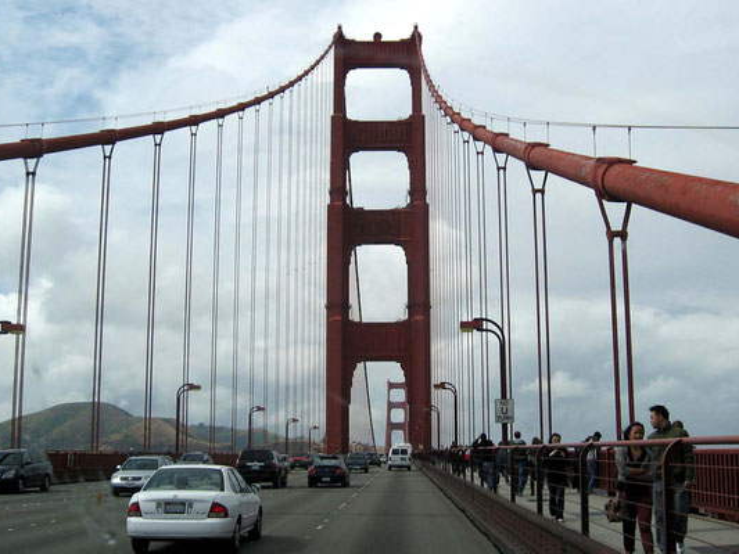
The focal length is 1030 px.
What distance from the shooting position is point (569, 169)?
19111 mm

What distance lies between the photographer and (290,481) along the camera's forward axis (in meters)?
45.0

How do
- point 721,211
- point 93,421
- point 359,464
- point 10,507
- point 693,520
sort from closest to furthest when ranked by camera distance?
point 721,211 → point 693,520 → point 10,507 → point 93,421 → point 359,464

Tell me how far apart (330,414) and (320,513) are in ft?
149

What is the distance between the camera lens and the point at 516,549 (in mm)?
12157

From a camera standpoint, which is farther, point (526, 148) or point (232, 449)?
point (232, 449)

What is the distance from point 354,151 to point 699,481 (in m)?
60.2

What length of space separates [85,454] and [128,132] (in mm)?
13233

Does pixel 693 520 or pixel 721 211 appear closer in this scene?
pixel 721 211

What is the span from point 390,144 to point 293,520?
5561cm

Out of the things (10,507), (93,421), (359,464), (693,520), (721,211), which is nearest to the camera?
(721,211)

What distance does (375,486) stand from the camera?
37.5 m

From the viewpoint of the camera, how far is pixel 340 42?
72.6 m

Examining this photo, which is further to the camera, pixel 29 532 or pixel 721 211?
pixel 29 532

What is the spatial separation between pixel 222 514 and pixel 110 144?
29793mm

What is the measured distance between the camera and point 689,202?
11.6 m

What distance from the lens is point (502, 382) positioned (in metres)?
31.8

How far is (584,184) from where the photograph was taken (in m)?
17.7

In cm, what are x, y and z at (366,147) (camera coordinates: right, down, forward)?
(-19, -919, 7320)

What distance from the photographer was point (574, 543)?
28.8 ft

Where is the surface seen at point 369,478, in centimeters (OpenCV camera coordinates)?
(0, 964, 4939)

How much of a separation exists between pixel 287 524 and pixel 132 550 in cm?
529

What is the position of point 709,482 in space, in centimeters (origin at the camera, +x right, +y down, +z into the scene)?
(497, 302, 1492)
